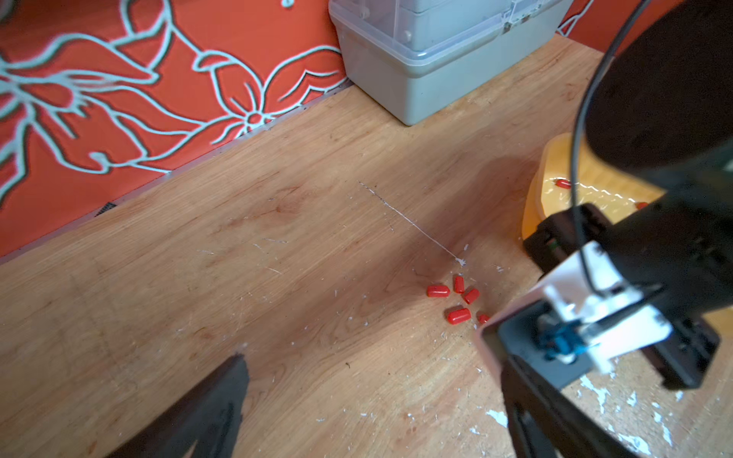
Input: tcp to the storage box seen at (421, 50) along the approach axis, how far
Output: About 31.4 cm.
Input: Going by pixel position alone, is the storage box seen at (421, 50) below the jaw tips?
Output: No.
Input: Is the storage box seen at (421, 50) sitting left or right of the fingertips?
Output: Right.
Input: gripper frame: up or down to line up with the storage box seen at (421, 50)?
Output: Up.
